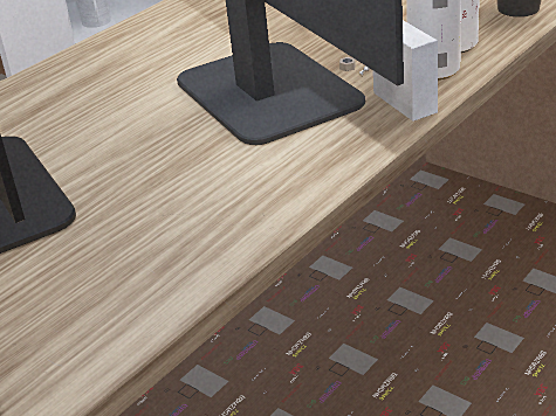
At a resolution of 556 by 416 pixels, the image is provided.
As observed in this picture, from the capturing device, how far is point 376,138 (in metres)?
1.082

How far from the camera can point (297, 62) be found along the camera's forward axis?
4.060 feet

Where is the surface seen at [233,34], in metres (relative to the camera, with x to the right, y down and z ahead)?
(-0.054, -0.210, 1.151)

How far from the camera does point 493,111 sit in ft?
7.086

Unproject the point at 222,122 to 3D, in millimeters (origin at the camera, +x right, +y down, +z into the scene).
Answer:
(-65, -102, 1129)

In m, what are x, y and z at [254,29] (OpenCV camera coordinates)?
(-0.027, -0.208, 1.110)

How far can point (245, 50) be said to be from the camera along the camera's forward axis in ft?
3.728

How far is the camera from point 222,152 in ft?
3.567

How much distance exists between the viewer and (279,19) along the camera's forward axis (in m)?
1.382

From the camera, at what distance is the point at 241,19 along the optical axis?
43.79 inches

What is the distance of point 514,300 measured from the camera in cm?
191.8

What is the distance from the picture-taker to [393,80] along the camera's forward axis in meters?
0.908

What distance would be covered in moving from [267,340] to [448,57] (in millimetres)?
882
